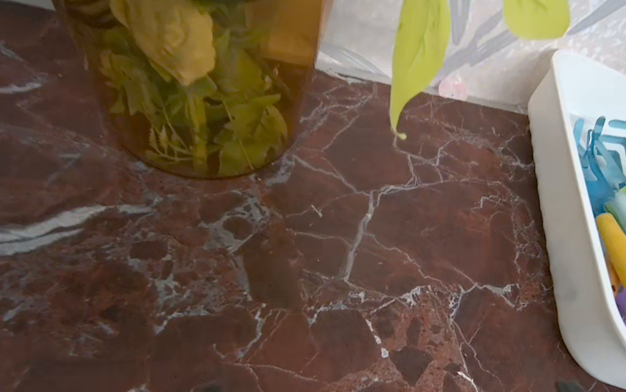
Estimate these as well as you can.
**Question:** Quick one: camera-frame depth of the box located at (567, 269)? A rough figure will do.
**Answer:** 26 cm.

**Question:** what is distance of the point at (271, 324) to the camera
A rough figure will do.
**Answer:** That's 24 cm.

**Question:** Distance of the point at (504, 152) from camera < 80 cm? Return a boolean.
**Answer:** true

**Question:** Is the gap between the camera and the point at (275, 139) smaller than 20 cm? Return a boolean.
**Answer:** false

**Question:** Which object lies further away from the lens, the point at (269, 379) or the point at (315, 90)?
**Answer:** The point at (315, 90) is the more distant one.

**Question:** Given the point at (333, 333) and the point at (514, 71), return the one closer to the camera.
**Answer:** the point at (333, 333)

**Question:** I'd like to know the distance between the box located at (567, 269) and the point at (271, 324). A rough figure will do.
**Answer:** 24 cm or so.

